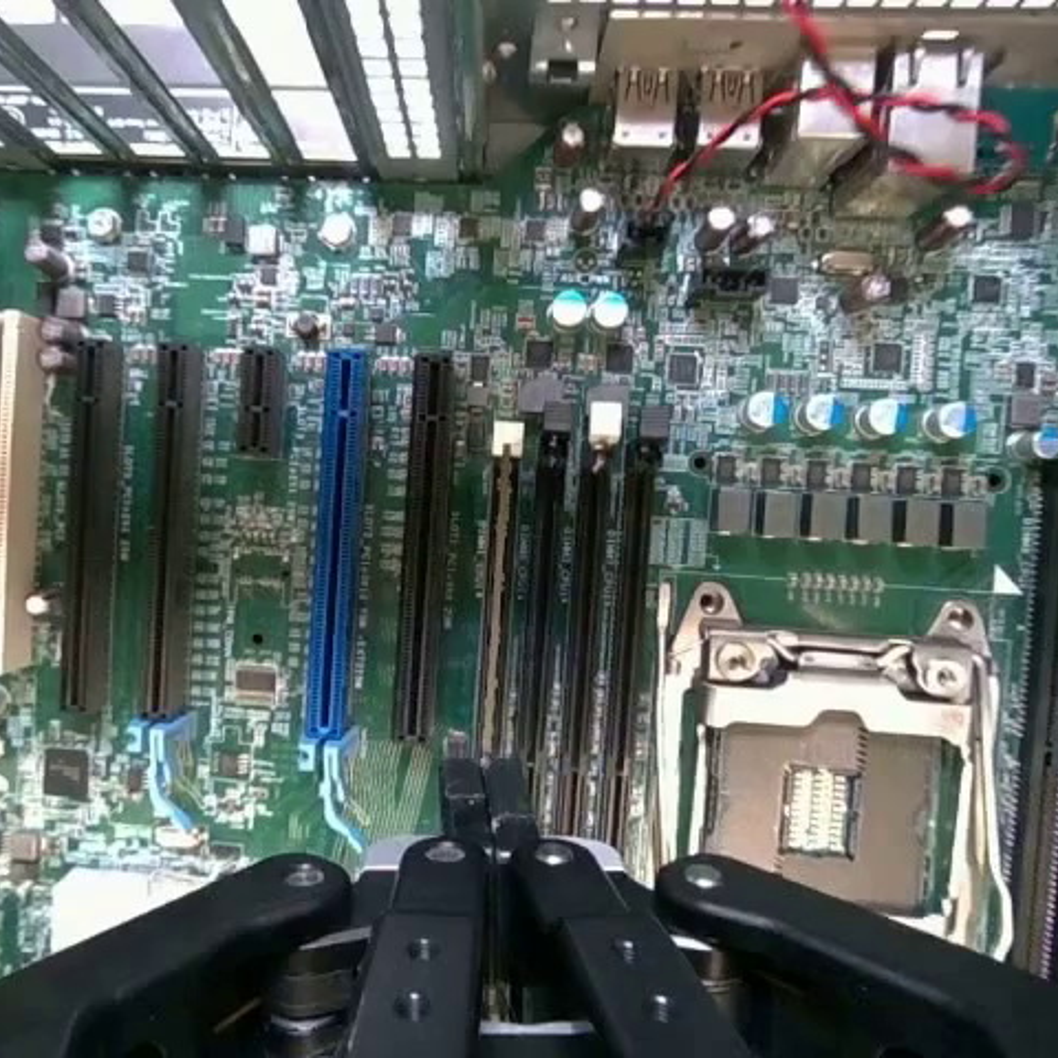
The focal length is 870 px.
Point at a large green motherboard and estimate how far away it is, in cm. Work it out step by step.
Pixel: (836, 530)
Endpoints: (511, 171), (545, 823)
Size in the image = √((545 − 511)² + (823 − 171)²) = 653 px
True size ≈ 15.4 cm
Distance = focal length × true size ÷ size in the image = 870 × 15.4 ÷ 653 = 20.5 cm
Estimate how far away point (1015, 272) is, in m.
0.20
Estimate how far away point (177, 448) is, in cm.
20.5
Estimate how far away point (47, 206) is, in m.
0.21
